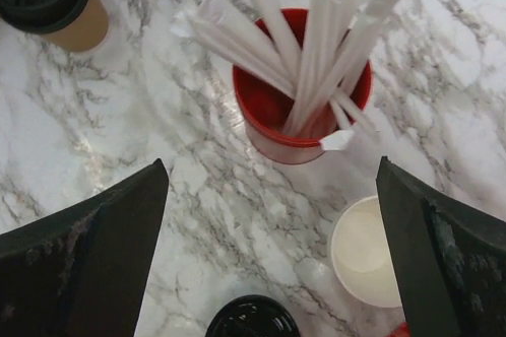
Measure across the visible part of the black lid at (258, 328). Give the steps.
Actual size: about 8.2 cm
Edge pixels: (208, 328), (297, 328)
Apparent size = 297 - 208 = 89 px
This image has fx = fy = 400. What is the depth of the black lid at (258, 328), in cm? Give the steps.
Depth = focal length * actual size / apparent size = 400 * 8.2 / 89 = 36.9 cm
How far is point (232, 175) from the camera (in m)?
0.43
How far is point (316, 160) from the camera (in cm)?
43.6
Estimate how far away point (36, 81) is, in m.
0.44
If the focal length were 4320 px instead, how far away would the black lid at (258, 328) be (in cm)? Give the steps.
Depth = focal length * actual size / apparent size = 4320 * 8.2 / 89 = 398.0 cm
